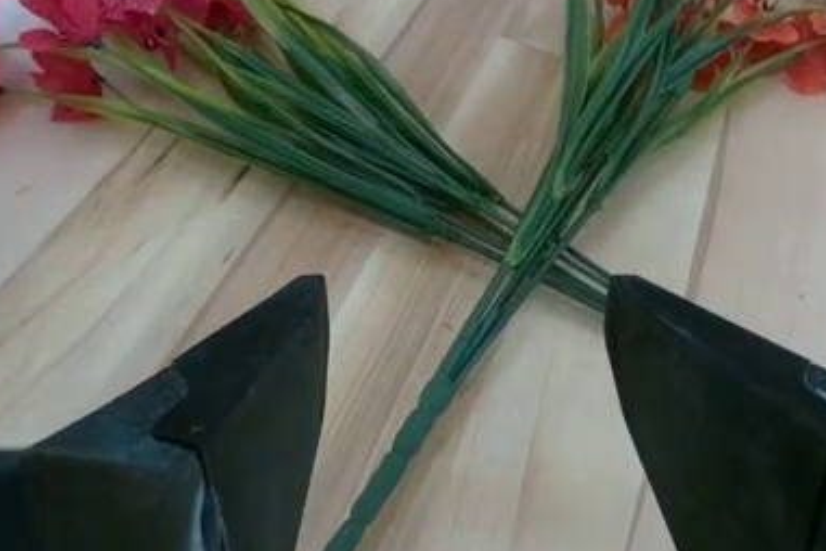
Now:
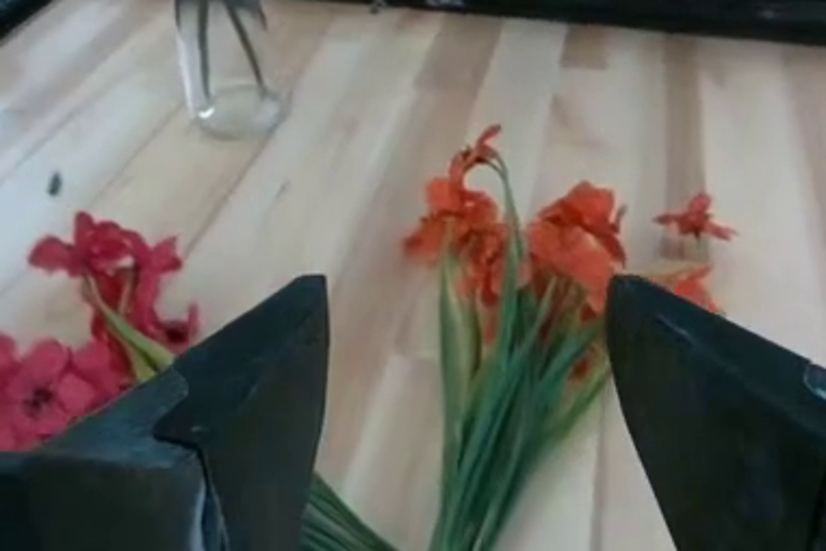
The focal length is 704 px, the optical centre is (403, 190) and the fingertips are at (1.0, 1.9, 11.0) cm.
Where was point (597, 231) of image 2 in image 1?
out of view
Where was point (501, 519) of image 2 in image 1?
[615, 179]
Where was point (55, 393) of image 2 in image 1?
out of view
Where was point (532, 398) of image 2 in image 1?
[662, 78]
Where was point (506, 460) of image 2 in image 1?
[630, 123]
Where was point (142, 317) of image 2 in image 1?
out of view
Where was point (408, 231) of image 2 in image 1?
out of view
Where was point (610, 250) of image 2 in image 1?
out of view
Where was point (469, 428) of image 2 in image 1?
[592, 88]
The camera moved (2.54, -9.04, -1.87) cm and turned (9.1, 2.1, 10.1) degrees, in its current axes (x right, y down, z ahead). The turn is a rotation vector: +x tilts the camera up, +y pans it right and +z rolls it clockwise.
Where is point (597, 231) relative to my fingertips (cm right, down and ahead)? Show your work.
Match in image 1: out of view, so can't triangulate
Estimated depth ≈ 29.1 cm
Right of the camera = (x - centre x) * depth / focal length = (597 - 403) * 29.1 / 704 = 8.0 cm
Down from the camera = (y - centre y) * depth / focal length = (231 - 190) * 29.1 / 704 = 1.7 cm
From the fingertips = (right, down, depth) - fingertips = (8.0, 1.7, 29.1) - (1.0, 1.9, 11.0) = (7.0, -0.2, 18.1) cm
Is that point where the fingertips would close? no
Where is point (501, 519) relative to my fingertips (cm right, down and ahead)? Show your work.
Match in image 1: (615, 179)
Lens distortion: small
With the camera's turn undone = (615, 179) rotated by (-9.1, -2.1, -10.1) degrees = (593, 256)
Parallax in y = 256 - 519 = -263 px
Pixels from centre = 256 - 190 = 66 px
Depth = (focal length * move down - pixels from centre * move ahead) / parallax = (704 * (-9.04) - 66 * (-1.87)) / (-263) = (-6364.16 - (-123.42)) / (-263) = -6240.74 / (-263) = 23.7 cm
Right of the camera = (x - centre x) * depth / focal length = (501 - 403) * 23.7 / 704 = 3.3 cm
Down from the camera = (y - centre y) * depth / focal length = (519 - 190) * 23.7 / 704 = 11.1 cm
From the fingertips = (right, down, depth) - fingertips = (3.3, 11.1, 23.7) - (1.0, 1.9, 11.0) = (2.3, 9.2, 12.7) cm
Is that point where the fingertips would close? no
